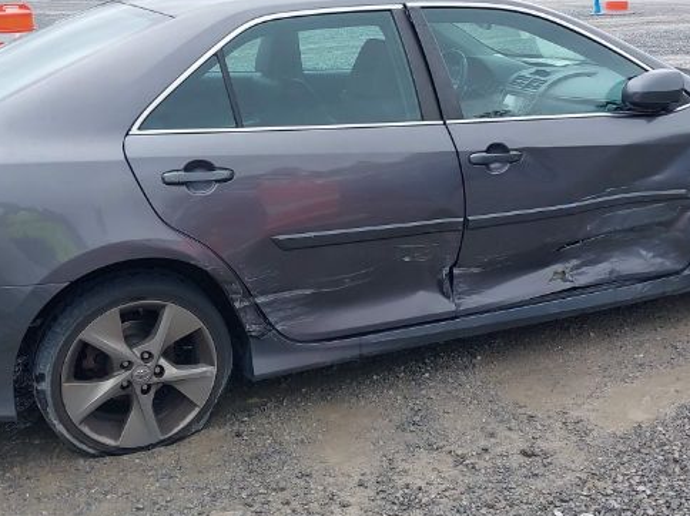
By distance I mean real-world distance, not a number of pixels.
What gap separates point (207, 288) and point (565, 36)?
1.92 meters

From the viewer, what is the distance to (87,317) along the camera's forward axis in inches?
128

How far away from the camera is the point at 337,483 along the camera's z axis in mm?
3331

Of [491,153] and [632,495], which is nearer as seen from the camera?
[632,495]

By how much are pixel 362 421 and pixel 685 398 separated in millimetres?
1252

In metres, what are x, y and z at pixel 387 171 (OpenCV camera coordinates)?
(0.15, -0.32, 3.65)

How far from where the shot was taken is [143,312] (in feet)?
11.1

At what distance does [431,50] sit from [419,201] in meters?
0.64

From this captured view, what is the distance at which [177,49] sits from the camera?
11.5ft

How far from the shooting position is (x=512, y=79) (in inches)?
167

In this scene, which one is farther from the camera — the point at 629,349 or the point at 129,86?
the point at 629,349

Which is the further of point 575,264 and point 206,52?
point 575,264

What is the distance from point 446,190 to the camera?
376 centimetres

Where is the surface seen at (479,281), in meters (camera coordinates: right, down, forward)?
(0.53, 0.09, 3.93)

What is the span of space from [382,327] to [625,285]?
118 cm

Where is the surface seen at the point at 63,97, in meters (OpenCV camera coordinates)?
(-0.95, -0.54, 3.35)

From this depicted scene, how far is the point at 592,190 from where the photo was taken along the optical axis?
409cm

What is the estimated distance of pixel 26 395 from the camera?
3.42 meters

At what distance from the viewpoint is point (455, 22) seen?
13.2 ft

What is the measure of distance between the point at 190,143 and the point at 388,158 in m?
0.74

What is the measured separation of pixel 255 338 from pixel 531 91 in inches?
62.7
